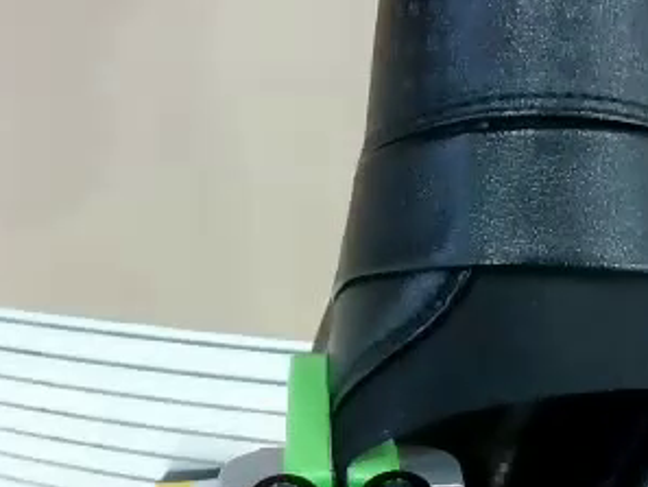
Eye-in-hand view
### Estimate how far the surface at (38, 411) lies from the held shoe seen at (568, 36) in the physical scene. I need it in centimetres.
69.7

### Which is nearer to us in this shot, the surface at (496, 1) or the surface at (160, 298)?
surface at (496, 1)

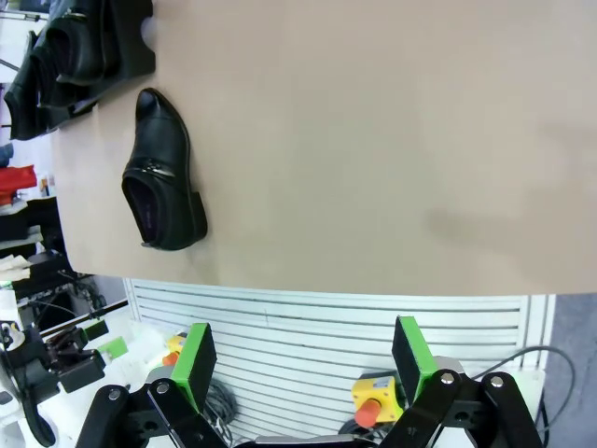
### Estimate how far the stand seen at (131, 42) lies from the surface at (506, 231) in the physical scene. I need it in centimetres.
60.4

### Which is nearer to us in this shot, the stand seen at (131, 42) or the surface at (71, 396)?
stand seen at (131, 42)

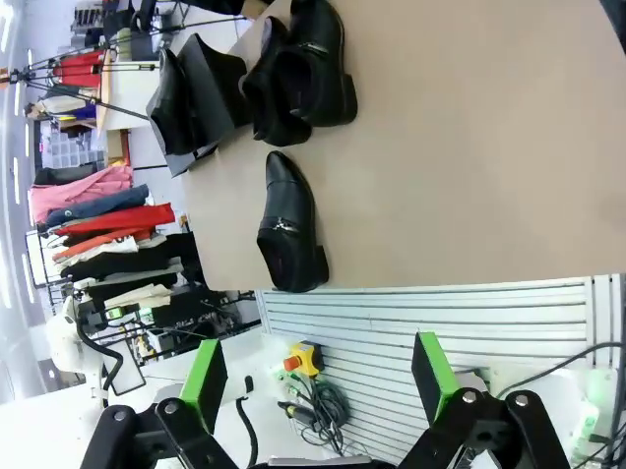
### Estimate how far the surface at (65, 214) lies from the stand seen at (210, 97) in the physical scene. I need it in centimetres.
160.1

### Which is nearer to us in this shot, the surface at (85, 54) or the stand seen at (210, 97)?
stand seen at (210, 97)

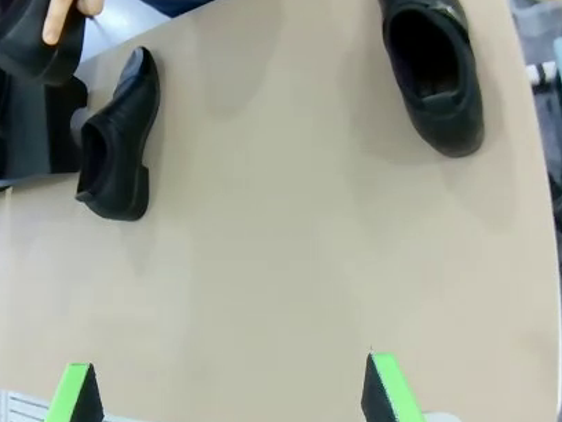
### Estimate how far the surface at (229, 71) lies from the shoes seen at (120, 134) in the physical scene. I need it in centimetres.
16.8

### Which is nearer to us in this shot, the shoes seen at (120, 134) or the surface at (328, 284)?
surface at (328, 284)

